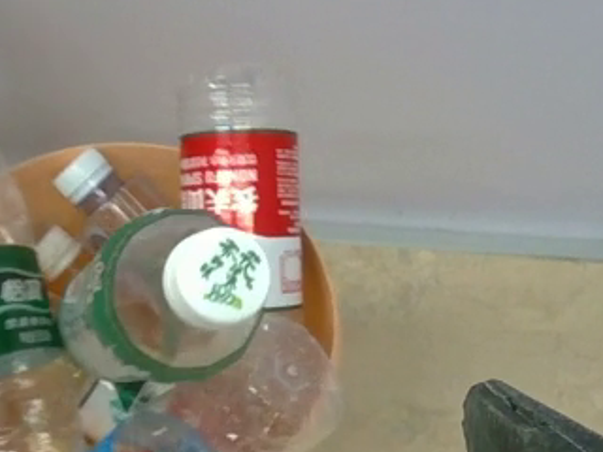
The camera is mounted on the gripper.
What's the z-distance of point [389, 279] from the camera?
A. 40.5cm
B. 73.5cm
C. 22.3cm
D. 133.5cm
B.

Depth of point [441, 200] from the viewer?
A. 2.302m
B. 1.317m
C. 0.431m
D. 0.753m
D.

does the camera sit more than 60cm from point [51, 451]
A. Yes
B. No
B.

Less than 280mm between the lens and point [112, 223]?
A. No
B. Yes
A.

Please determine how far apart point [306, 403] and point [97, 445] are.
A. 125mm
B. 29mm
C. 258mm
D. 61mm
A.

